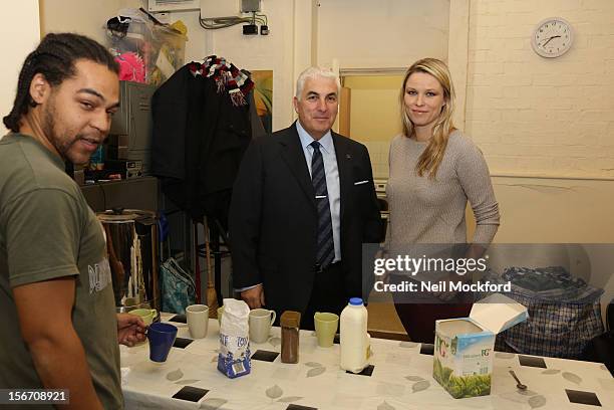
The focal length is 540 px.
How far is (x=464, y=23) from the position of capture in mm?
3602

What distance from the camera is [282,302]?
2.16m

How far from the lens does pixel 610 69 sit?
3434 millimetres

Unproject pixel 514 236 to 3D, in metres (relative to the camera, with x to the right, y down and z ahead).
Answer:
(1.44, 0.22, 3.72)

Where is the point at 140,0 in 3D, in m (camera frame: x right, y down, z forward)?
(-1.22, -1.50, 3.94)

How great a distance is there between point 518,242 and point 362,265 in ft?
6.37

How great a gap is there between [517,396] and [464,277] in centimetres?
78

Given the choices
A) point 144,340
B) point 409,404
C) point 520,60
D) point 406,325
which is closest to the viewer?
point 409,404

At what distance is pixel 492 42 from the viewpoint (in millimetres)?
3598

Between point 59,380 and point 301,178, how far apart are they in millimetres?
1367

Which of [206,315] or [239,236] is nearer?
[206,315]

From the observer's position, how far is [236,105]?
340 cm

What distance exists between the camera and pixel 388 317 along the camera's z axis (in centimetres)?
407

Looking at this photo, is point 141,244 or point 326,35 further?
point 326,35

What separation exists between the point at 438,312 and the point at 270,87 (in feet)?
8.36

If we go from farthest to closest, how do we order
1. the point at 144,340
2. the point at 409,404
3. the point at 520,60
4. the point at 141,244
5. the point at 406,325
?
the point at 520,60 → the point at 141,244 → the point at 406,325 → the point at 144,340 → the point at 409,404

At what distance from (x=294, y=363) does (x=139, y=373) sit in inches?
16.4

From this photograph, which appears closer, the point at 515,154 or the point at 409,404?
the point at 409,404

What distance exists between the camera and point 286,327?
149 centimetres

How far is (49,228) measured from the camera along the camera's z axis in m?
0.87

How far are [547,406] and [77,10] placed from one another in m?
3.19

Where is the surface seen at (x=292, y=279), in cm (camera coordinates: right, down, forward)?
(-6, 30, 213)

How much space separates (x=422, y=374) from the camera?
145 centimetres
